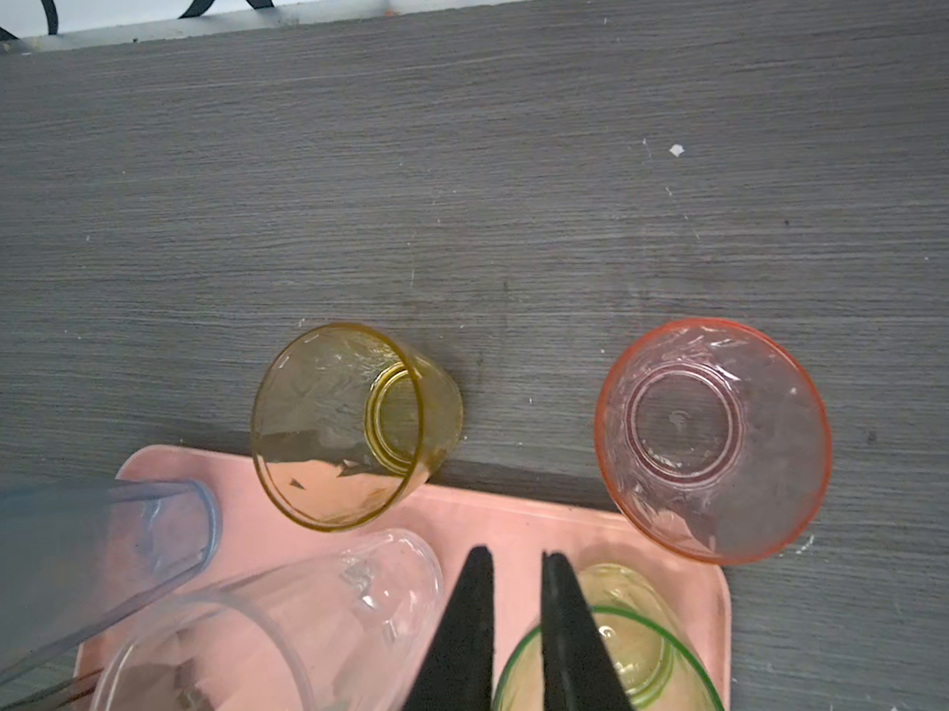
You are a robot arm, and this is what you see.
With 8.4 cm more along my pointing direction, would I still be short of the tray at 459,518? Reply YES or NO.
Answer:
YES
Please say if the tray at 459,518 is on the left or right of the tool.
Answer:
left
